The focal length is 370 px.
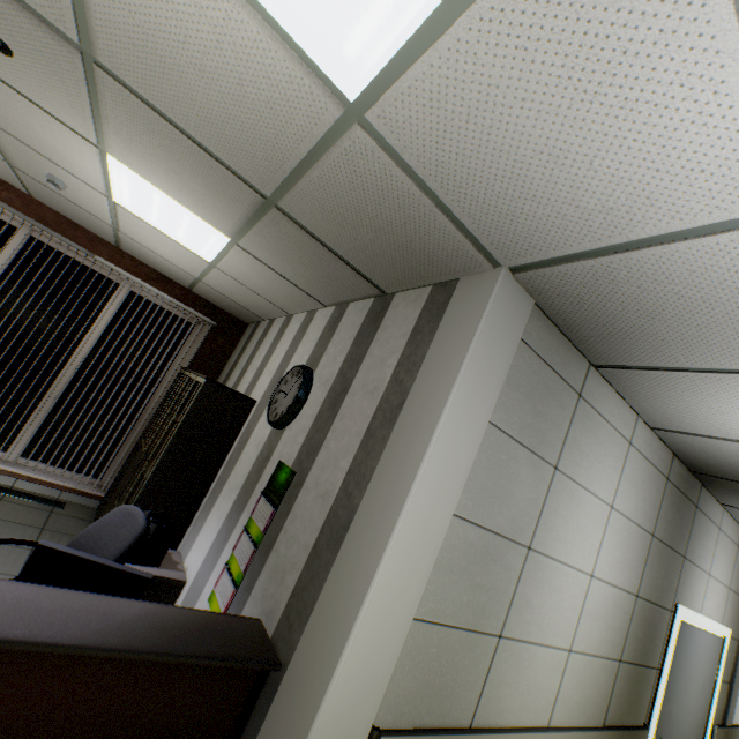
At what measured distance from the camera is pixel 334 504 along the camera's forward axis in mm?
2006

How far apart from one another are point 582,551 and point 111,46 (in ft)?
12.2

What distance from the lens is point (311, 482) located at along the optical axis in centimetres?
229

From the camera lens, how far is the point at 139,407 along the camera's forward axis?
5.49m

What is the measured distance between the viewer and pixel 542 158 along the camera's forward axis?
4.02 feet

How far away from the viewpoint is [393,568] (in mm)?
1553

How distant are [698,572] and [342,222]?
4680mm

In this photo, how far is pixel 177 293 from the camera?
18.1ft

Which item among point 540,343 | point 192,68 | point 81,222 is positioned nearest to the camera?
point 192,68

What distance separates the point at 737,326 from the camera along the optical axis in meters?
1.52

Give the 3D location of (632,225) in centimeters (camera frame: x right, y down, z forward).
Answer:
(93, -51, 131)

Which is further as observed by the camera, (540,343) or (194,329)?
(194,329)

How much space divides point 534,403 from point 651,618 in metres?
2.59

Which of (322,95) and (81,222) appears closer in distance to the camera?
(322,95)

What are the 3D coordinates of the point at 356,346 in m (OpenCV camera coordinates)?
(-0.10, -0.17, 2.72)

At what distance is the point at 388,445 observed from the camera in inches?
72.9

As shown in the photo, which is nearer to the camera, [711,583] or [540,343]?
[540,343]

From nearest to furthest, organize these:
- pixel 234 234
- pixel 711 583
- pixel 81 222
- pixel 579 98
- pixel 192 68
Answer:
pixel 579 98
pixel 192 68
pixel 234 234
pixel 711 583
pixel 81 222

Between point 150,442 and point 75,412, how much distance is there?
1.84m

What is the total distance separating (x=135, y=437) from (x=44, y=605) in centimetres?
438

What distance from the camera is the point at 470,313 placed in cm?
186

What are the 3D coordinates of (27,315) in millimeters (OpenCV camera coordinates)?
(-4430, -695, 4781)

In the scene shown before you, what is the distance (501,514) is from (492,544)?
160 millimetres
